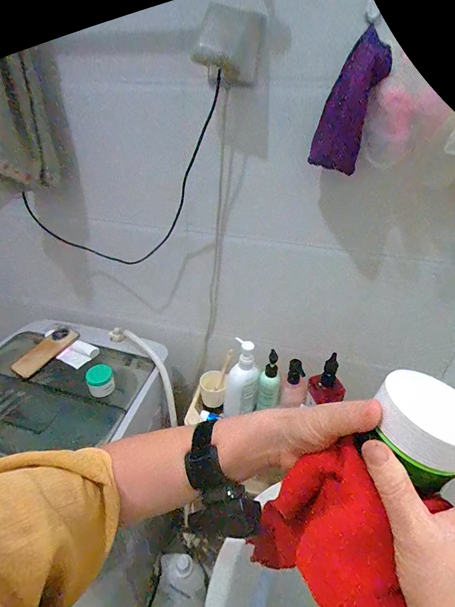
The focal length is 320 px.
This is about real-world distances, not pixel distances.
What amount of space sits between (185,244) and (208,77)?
1.177 feet

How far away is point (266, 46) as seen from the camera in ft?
1.850

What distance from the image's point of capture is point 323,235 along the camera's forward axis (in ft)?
2.381

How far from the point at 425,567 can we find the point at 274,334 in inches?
26.49

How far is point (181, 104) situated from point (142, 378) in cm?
65.4

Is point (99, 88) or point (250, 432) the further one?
point (99, 88)

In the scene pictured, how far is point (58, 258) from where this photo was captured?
868mm

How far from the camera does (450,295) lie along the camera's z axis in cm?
68.2

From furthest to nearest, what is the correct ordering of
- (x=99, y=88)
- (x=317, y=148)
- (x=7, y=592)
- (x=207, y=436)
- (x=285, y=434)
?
(x=317, y=148) → (x=99, y=88) → (x=207, y=436) → (x=285, y=434) → (x=7, y=592)

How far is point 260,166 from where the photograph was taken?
2.240ft

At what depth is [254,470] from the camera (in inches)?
12.12

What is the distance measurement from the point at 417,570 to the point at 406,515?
1.13 inches

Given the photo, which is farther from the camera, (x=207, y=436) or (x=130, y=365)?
(x=130, y=365)

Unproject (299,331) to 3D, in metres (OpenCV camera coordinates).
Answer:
(0.185, 0.071, 0.813)

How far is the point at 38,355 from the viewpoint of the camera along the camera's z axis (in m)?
0.838

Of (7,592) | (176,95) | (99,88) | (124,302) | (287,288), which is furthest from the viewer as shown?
(124,302)

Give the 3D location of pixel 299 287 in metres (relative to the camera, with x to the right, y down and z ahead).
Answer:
(0.183, -0.040, 0.794)

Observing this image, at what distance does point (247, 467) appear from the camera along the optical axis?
12.01 inches

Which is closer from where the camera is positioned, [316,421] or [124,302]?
[316,421]

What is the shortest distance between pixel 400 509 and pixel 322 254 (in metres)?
0.603

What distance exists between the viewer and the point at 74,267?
901mm

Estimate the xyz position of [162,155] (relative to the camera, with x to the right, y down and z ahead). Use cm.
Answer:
(-15.0, -33.9, 72.4)
